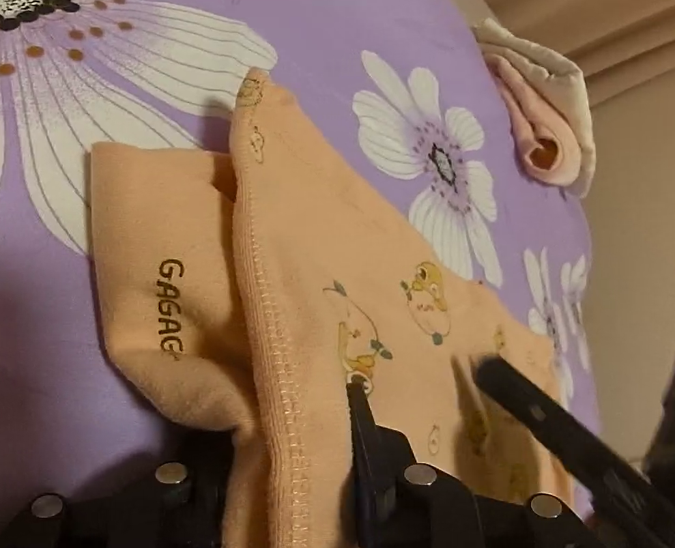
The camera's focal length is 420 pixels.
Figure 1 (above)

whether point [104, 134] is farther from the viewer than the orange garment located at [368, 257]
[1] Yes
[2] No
2
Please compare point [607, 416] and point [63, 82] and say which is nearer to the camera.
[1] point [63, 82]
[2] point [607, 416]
1
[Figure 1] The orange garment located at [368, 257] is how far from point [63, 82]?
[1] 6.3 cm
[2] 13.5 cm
2
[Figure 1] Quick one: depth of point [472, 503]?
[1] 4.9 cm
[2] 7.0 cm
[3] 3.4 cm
2
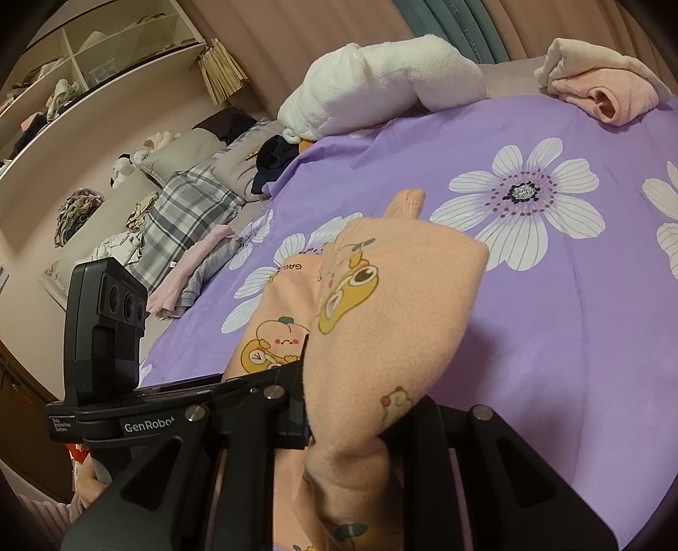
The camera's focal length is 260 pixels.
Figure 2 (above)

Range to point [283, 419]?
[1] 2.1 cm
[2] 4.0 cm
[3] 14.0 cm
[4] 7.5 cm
4
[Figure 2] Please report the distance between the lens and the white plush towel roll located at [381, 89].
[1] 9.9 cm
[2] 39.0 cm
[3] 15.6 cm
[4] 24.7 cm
2
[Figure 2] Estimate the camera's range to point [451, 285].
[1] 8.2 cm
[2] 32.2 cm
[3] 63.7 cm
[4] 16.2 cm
1
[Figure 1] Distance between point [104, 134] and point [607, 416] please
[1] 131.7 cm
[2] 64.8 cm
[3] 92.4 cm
1
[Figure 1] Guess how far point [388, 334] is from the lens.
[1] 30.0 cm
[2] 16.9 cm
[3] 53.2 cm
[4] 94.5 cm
2
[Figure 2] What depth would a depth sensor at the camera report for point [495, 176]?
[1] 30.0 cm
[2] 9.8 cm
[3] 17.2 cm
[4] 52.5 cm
1
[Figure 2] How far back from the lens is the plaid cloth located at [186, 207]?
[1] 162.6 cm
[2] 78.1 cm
2
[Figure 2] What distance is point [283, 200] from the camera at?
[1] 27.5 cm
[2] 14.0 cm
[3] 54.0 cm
3
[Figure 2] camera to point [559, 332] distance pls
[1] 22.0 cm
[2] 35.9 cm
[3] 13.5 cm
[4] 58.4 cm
3
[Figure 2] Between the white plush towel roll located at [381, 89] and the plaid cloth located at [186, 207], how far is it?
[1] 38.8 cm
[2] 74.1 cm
2
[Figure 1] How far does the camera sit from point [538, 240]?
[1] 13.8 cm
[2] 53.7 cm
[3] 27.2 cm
2
